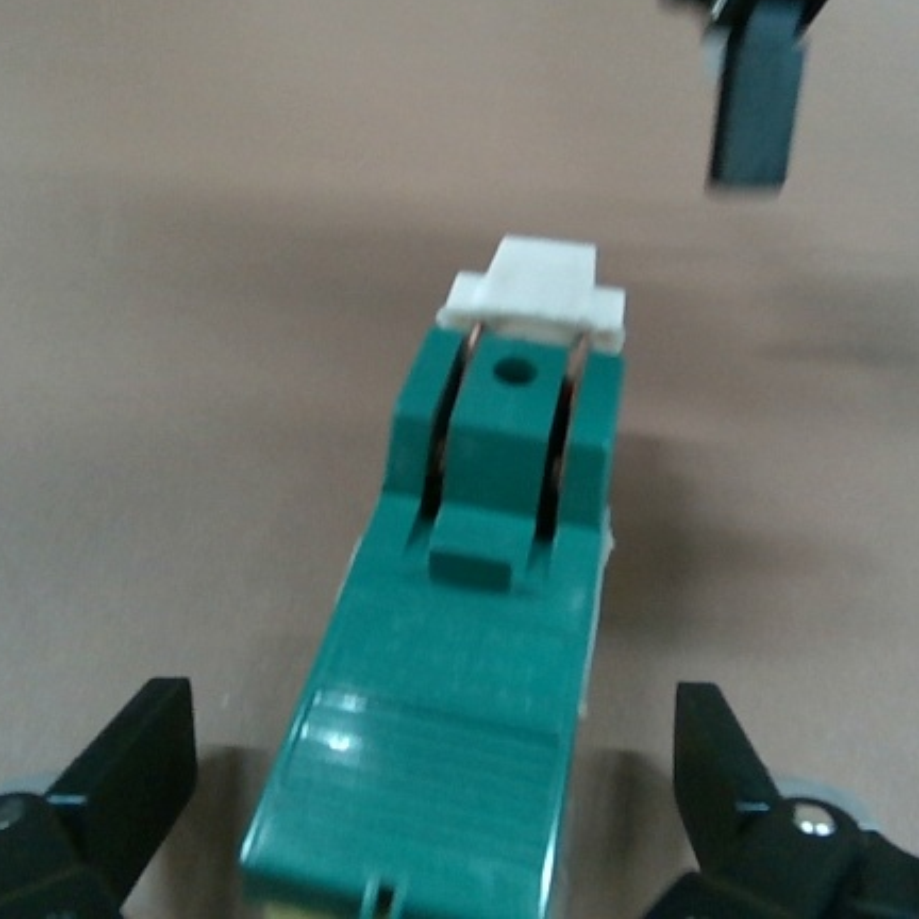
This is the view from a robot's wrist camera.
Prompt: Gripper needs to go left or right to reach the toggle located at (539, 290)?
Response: Pretty sure it's right.

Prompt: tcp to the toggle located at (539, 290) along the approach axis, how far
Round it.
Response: 1in more.

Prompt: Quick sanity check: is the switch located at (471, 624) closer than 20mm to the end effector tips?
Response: no

